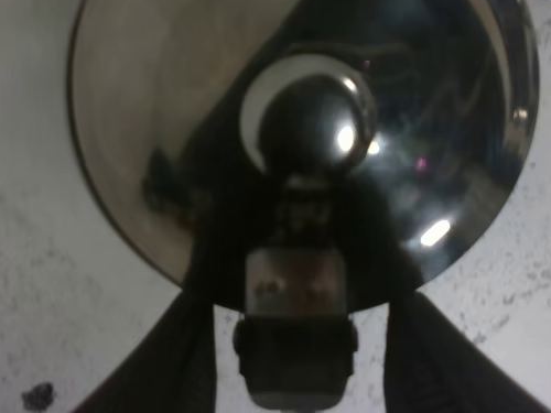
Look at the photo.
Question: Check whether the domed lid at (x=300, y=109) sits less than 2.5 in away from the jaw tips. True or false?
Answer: True.

